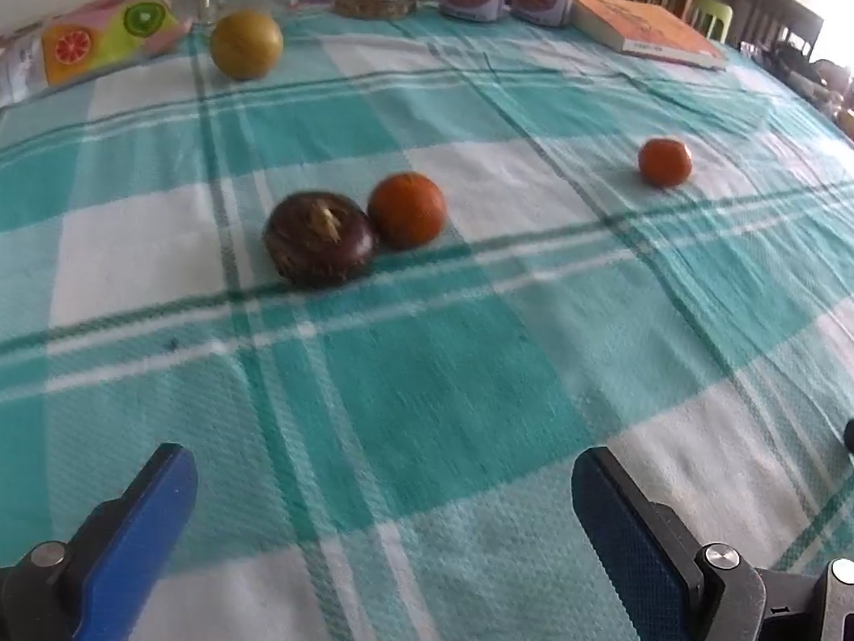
If the gripper fingers can only open to 10 centimetres, is the dark brown mangosteen near (x=319, y=239) narrow enough to fit between them?

Yes

quick depth q: does the dark brown mangosteen near (x=319, y=239) need to go farther from the cam or closer to the cam to get to the yellow-green fruit near (x=246, y=44)?

Farther

In the image, is the dark brown mangosteen near (x=319, y=239) down or up with respect to the yellow-green fruit near (x=246, y=44)?

Down

